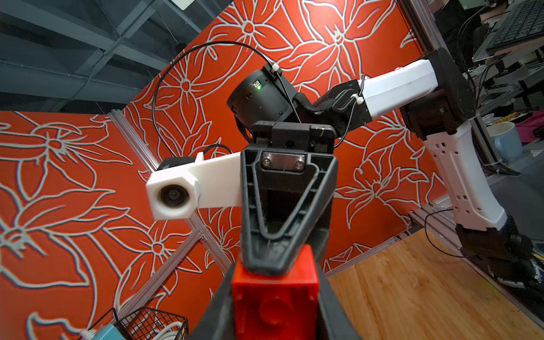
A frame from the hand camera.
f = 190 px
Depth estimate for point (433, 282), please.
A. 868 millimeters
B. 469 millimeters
B.
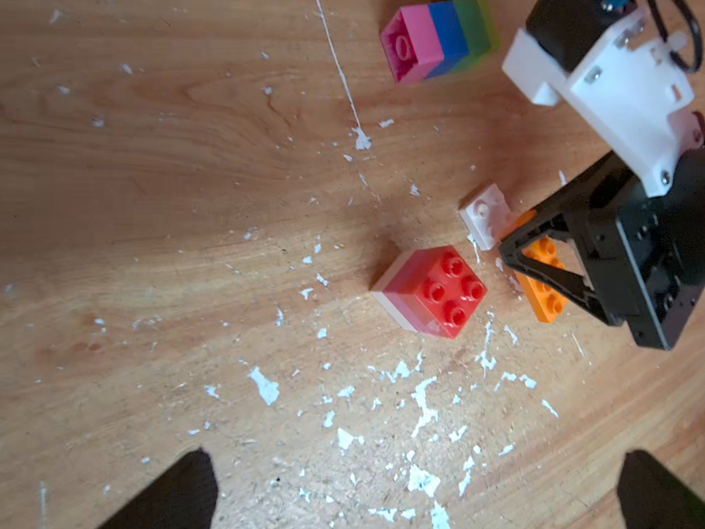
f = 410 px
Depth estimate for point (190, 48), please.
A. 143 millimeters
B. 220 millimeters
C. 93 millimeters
B.
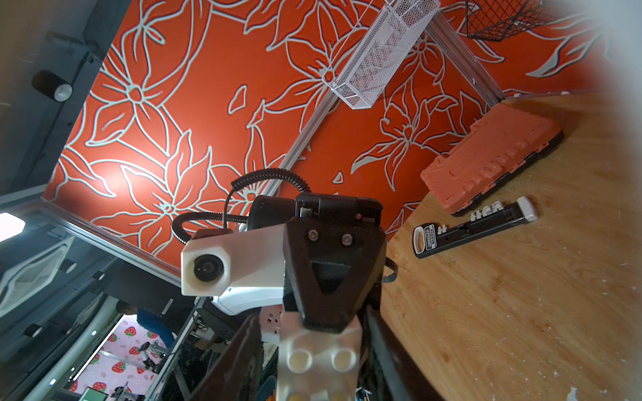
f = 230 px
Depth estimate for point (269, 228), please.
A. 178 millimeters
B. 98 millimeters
A.
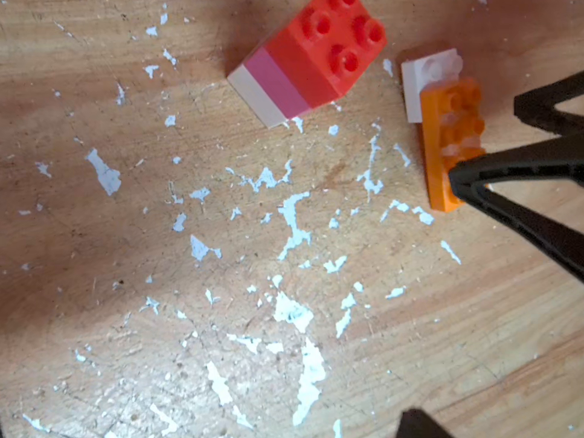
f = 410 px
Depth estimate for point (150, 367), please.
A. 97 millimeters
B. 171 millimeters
B.
